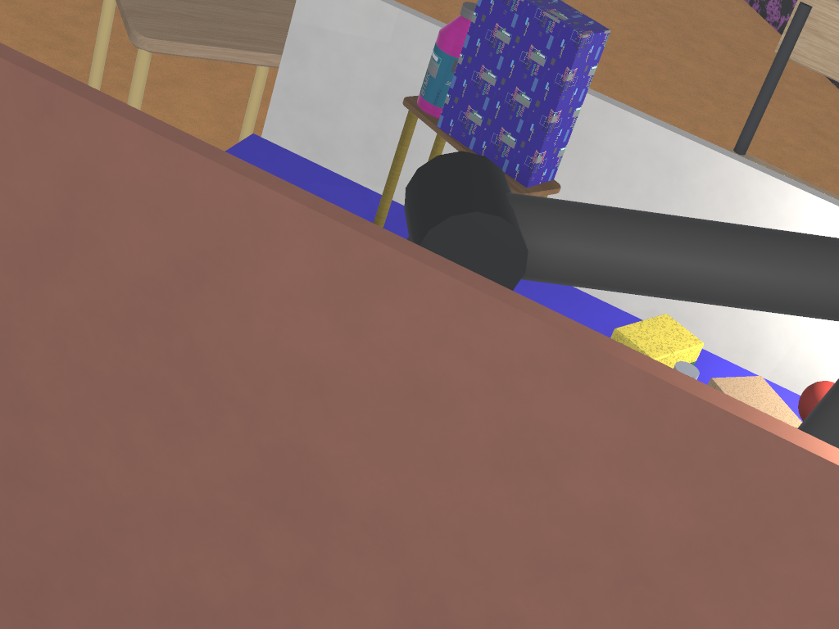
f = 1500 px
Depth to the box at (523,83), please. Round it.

6 feet

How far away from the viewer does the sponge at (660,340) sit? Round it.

7 feet

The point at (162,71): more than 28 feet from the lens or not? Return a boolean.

false

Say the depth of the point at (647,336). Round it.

7 feet

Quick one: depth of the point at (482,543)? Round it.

4 feet

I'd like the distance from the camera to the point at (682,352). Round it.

7 feet

